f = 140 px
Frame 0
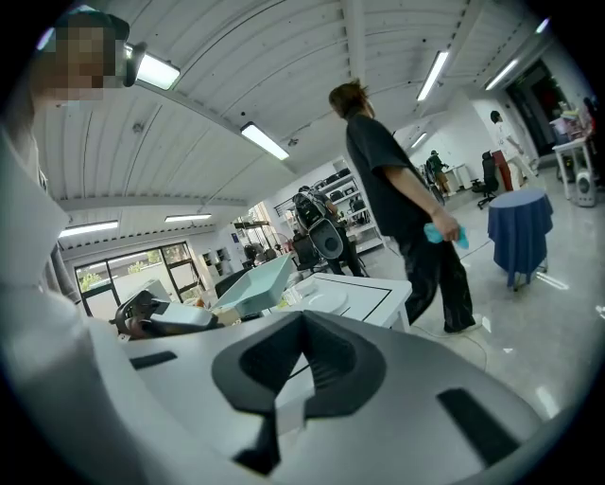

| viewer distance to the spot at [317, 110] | 1.9 m |
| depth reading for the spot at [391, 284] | 0.4 m |
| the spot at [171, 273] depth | 3.4 m |
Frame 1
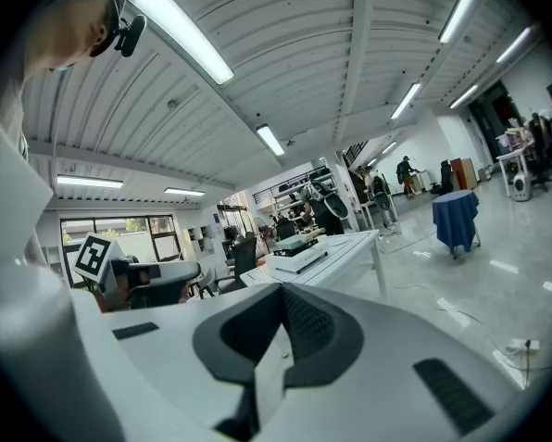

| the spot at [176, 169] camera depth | 2.7 m |
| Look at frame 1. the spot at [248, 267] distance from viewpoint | 1.7 m |
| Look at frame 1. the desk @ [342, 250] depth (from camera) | 0.7 m |
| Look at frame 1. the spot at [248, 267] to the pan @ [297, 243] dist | 1.2 m |
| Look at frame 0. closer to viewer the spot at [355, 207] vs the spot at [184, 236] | the spot at [355, 207] |
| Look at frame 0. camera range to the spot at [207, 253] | 4.1 m |
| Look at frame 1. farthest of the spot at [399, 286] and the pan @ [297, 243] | the spot at [399, 286] |
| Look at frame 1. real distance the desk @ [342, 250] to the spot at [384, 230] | 3.1 m |
